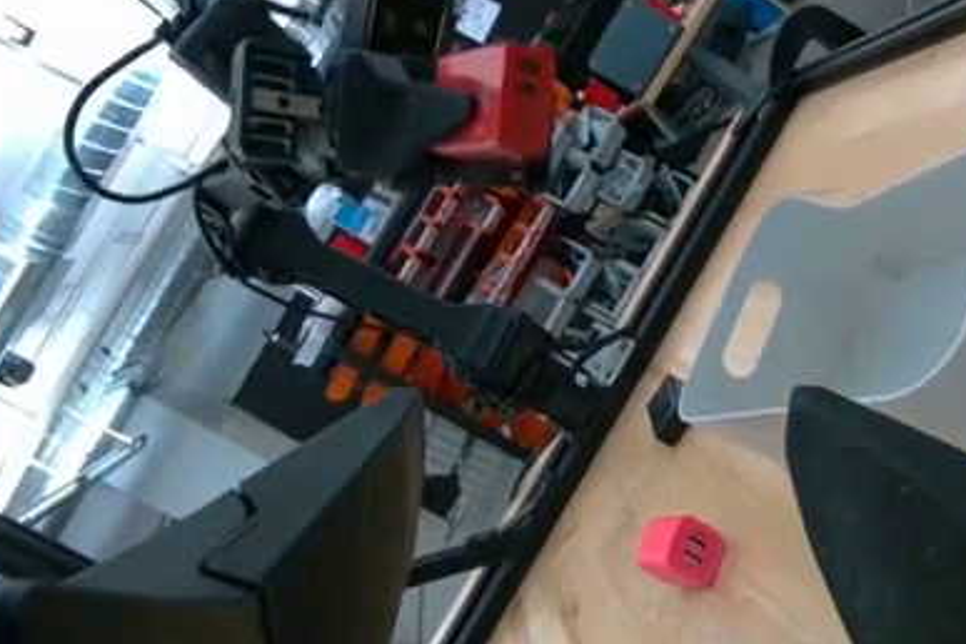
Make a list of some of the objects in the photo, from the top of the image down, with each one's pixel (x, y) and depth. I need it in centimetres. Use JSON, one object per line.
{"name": "red cube", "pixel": [512, 86], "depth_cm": 35.0}
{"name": "small black block", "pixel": [662, 408], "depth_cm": 62.7}
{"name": "red cube", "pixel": [687, 552], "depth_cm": 45.5}

